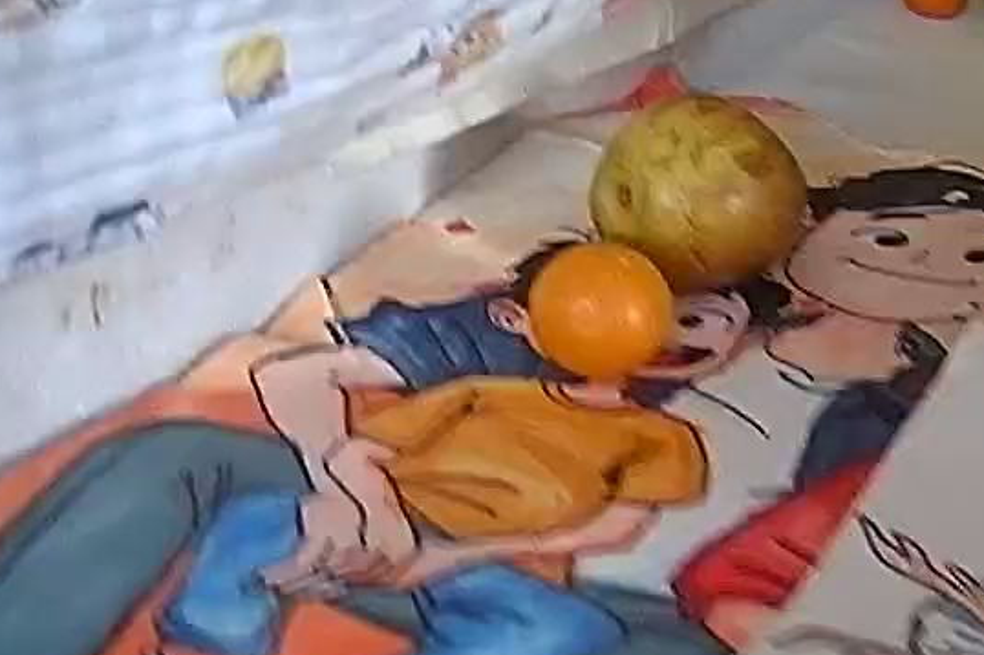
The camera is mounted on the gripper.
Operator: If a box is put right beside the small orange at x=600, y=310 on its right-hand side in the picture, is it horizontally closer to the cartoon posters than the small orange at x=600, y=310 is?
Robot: No.
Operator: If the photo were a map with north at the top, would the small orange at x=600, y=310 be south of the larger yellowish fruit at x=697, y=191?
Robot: Yes.
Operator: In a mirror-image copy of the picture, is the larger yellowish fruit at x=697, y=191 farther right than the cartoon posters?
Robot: No.
